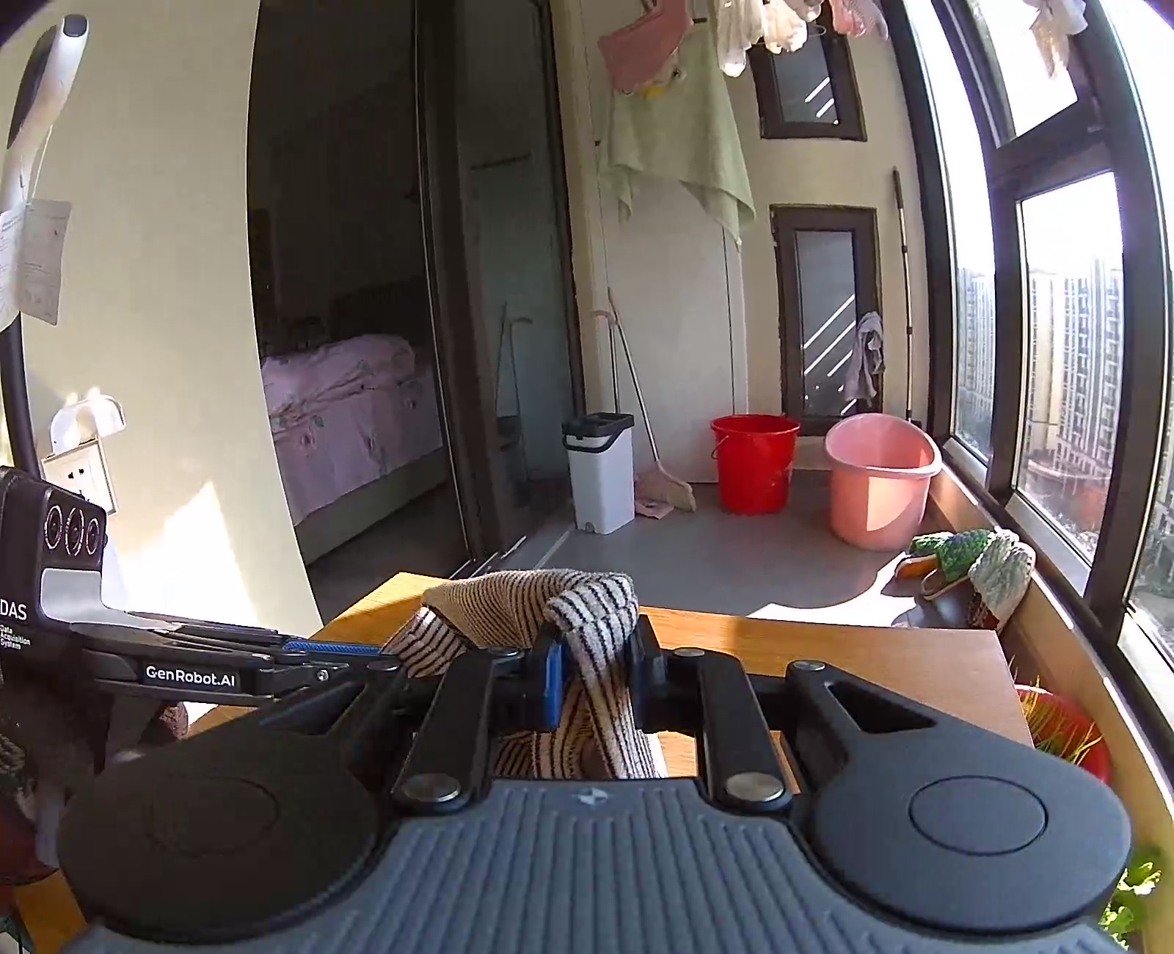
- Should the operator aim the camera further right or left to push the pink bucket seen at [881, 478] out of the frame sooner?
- left
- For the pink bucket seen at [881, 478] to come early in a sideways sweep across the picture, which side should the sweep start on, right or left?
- right
